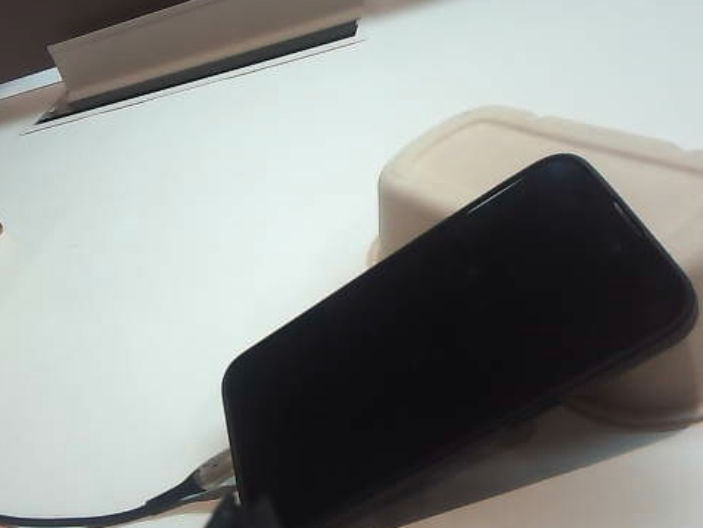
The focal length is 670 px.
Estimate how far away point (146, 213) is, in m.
0.49
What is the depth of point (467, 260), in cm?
23.7
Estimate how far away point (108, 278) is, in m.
0.43
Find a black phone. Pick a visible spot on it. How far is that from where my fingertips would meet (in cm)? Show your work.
Where the fingertips would meet: pixel (247, 524), depth ≈ 9.6 cm
Black phone: pixel (535, 294), depth ≈ 21.7 cm
Ahead = object depth - fingertip depth = 21.7 - 9.6 = 12.1 cm
Right of the fingertips ≈ 8.2 cm
Down from the fingertips ≈ -2.7 cm
Distance = sqrt(ahead^2 + right^2 + down^2) = sqrt(12.1^2 + 8.2^2 + (-2.7)^2) = 14.9 cm
